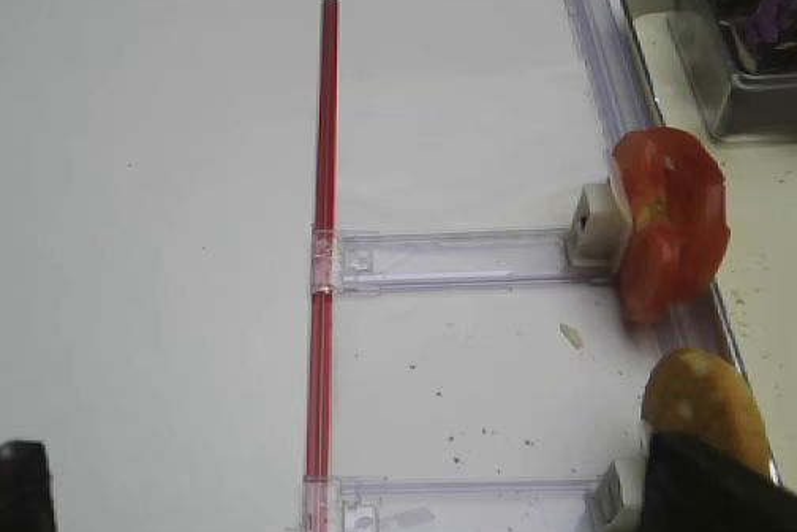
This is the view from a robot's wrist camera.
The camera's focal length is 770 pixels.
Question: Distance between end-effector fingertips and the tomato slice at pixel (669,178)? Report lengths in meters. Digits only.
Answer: 0.292

